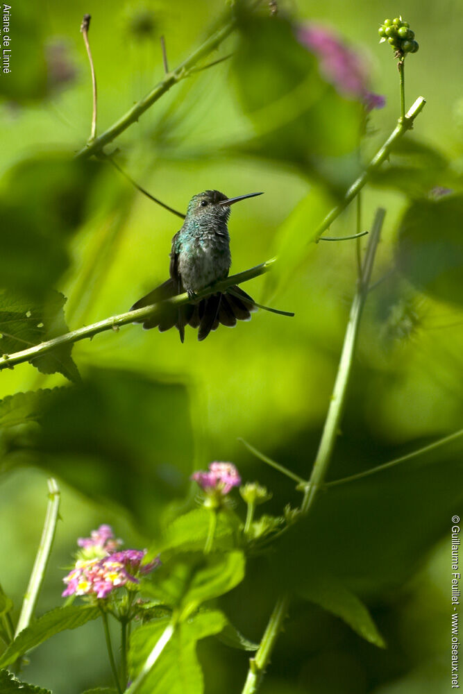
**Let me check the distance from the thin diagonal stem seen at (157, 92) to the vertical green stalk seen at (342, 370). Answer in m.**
That's roughly 0.16 metres.

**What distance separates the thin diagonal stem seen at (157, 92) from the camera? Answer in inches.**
Approximately 20 inches.

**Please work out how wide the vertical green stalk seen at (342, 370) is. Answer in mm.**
I'd estimate 5 millimetres.

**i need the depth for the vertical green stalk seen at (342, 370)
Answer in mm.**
I'd estimate 487 millimetres.

